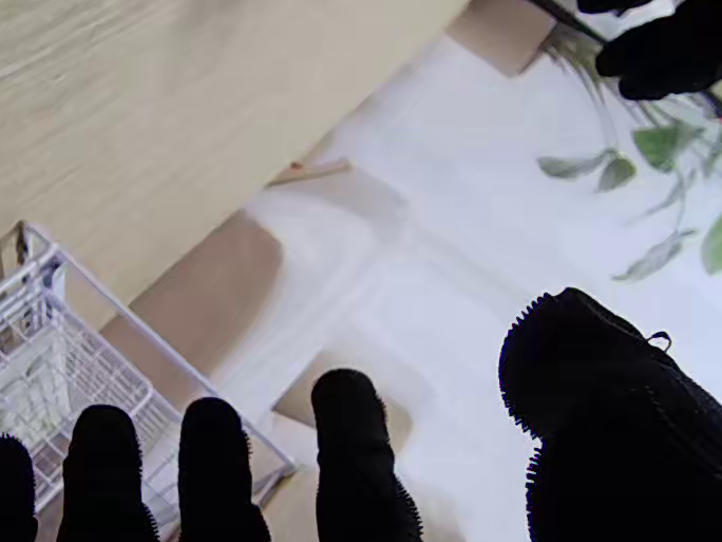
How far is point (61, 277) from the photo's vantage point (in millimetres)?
277

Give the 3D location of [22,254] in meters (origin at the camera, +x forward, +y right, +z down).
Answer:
(0.270, -0.171, -0.009)

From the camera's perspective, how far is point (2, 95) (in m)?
0.186

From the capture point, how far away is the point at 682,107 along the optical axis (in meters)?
1.012

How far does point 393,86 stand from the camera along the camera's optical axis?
839mm

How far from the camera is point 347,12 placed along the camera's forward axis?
1.449 feet

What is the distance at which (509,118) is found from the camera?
892mm

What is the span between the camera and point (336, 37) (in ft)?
1.504

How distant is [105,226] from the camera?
337 mm

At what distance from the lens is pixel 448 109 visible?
860 millimetres

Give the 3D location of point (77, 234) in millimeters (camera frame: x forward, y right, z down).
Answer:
(311, -162, -22)
